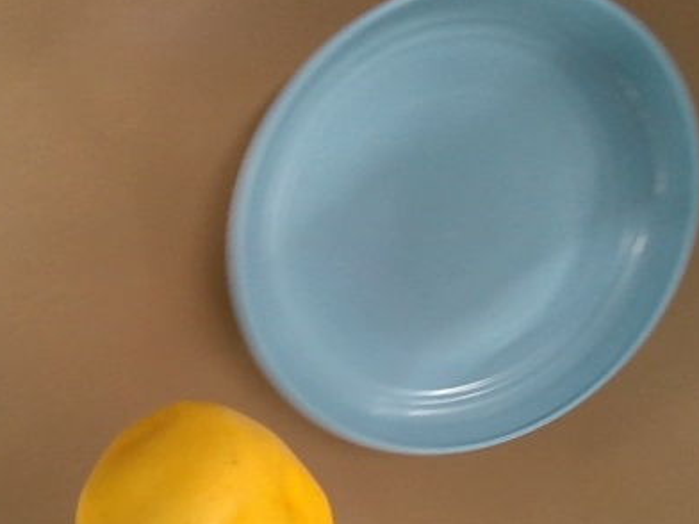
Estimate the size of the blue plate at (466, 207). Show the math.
Real size ≈ 19.8 cm
Edges: (284, 394), (648, 30)
Size in the image = sqrt((648 - 284)^2 + (394 - 30)^2) = 515 px
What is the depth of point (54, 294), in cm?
28.8
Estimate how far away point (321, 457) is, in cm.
34.1
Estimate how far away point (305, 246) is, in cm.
29.1
